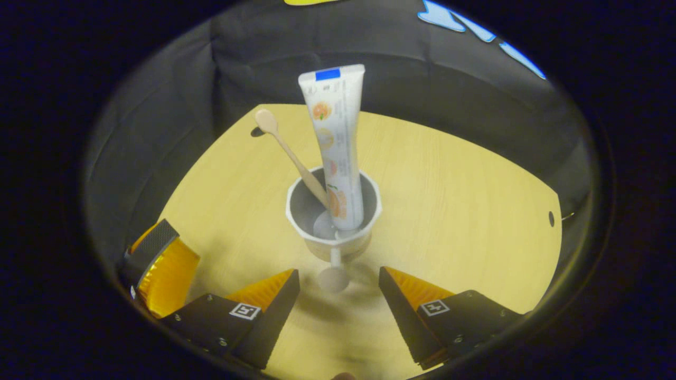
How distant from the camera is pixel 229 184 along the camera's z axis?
0.320m

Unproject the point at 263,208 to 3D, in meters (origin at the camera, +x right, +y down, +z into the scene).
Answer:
(-0.136, 0.029, 0.285)

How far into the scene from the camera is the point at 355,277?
0.218 meters

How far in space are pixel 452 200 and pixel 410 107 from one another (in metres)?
0.302

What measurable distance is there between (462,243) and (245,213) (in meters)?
0.397

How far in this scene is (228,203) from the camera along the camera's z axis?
0.295 metres

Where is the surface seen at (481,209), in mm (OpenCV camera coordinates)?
(290, 34, 253)

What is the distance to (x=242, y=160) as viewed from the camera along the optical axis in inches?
14.04

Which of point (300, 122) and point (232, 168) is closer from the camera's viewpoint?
point (232, 168)

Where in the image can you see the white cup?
[307,210]

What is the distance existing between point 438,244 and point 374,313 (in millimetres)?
158

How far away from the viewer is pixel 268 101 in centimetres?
54.4

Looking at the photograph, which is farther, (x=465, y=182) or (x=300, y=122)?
(x=300, y=122)

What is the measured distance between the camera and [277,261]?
234 millimetres

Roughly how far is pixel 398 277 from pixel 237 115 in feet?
2.879

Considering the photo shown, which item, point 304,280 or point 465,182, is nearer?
point 304,280

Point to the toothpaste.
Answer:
[338,142]

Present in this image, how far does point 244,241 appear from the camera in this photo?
25.2 cm

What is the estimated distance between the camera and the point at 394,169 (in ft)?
1.050
